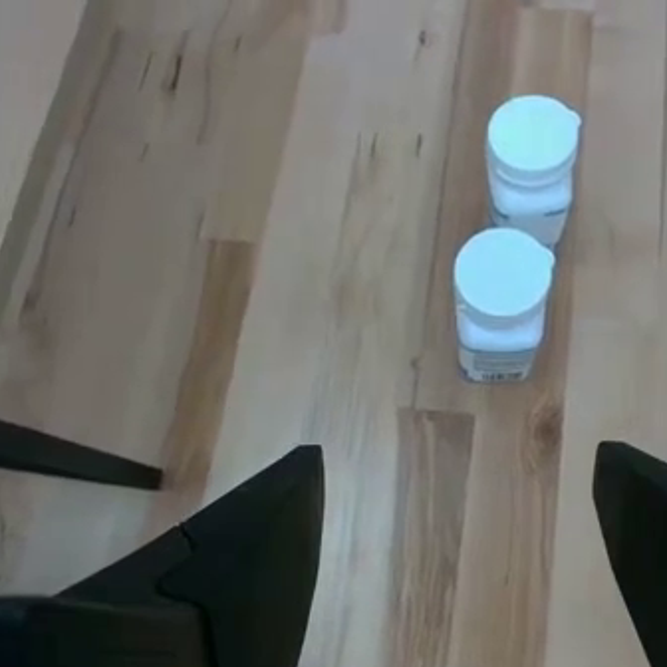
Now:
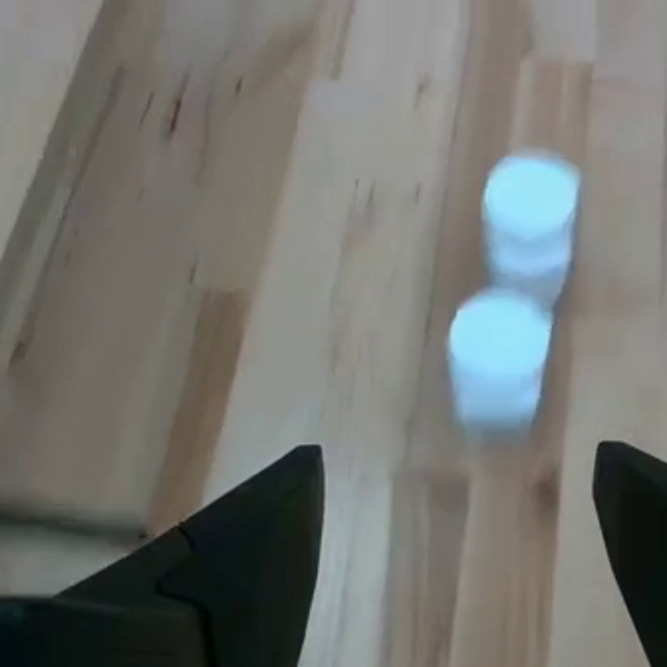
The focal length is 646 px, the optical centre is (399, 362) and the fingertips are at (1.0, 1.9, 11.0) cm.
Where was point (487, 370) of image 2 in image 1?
[490, 311]
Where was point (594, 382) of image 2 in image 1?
[594, 325]
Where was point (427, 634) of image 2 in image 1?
[435, 561]
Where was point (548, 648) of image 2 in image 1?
[551, 581]
